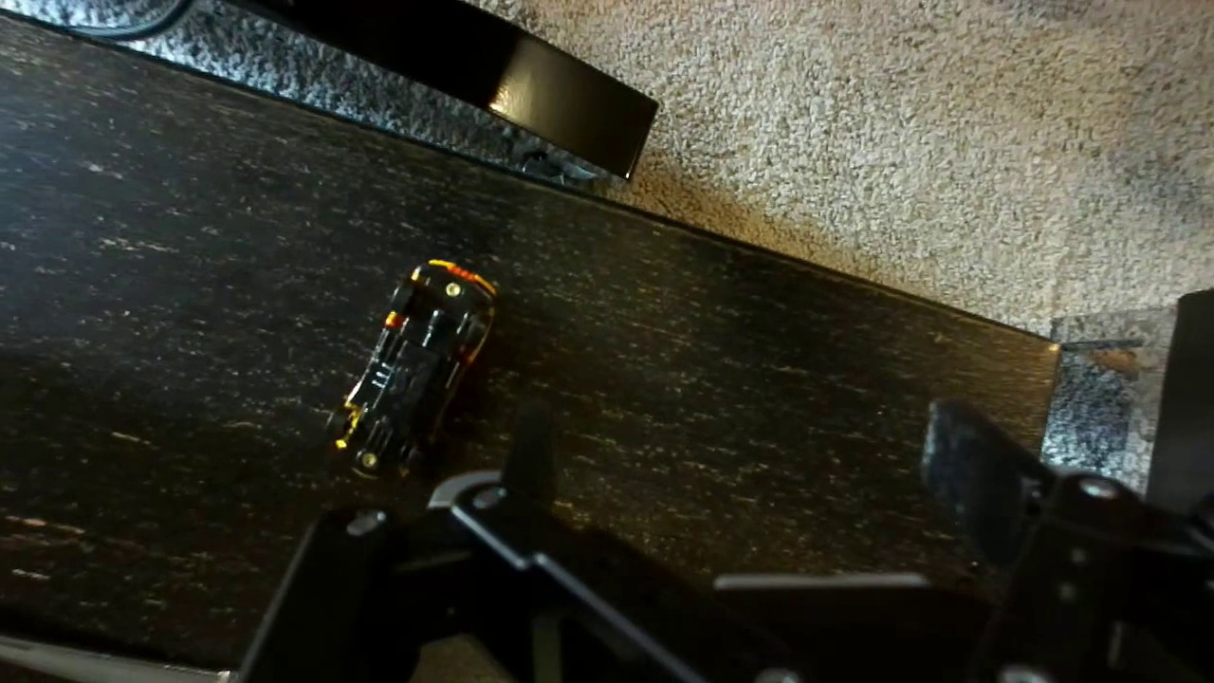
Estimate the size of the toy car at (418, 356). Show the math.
Real span ≈ 7.6 cm
Opposite edges: (359, 473), (463, 269)
Apparent span = sqrt((463 - 359)^2 + (473 - 269)^2) = 229 px
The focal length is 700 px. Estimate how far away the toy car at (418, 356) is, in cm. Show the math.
Distance from the camera = focal length * real span / apparent span = 700 * 7.6 / 229 = 23.2 cm
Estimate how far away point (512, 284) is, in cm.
24.6
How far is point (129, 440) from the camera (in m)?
0.224
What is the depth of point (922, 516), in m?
0.269
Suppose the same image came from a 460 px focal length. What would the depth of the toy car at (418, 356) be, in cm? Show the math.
Distance from the camera = focal length * real span / apparent span = 460 * 7.6 / 229 = 15.3 cm
